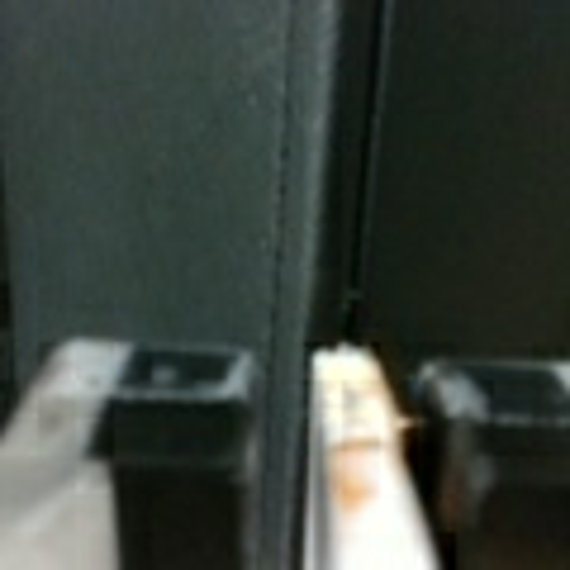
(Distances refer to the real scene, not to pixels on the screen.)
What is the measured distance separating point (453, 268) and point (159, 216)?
0.04m

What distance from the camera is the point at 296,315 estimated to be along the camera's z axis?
0.245 feet

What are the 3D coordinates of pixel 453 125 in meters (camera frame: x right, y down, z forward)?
(0.015, -0.019, 0.074)

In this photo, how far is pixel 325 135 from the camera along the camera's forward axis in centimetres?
6.8

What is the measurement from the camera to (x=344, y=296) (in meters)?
0.07

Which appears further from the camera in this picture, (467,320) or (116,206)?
(116,206)

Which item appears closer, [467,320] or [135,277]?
[467,320]

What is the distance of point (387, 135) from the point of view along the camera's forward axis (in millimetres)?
71

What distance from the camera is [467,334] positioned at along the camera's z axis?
3.20 inches

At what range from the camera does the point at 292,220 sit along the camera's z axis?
0.07 m

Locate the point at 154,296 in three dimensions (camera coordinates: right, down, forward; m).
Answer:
(-0.023, -0.002, 0.106)

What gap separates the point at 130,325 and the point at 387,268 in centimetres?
5.6

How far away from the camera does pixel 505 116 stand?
3.01 inches

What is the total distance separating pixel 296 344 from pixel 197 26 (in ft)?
0.13

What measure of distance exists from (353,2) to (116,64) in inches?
2.19

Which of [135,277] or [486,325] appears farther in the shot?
[135,277]

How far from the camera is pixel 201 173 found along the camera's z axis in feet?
0.29
